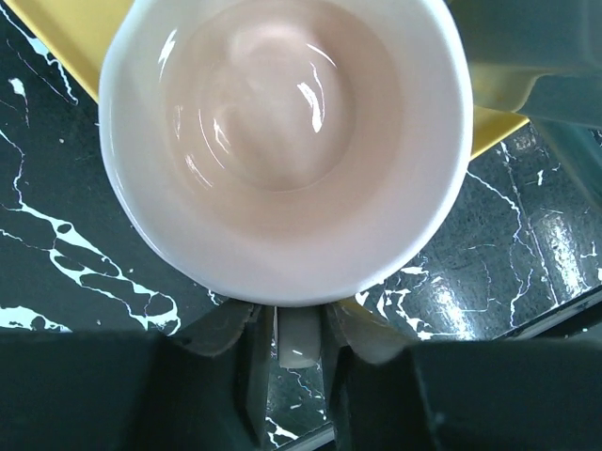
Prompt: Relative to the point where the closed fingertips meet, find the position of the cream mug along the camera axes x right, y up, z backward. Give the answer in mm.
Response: (18, 59, 16)

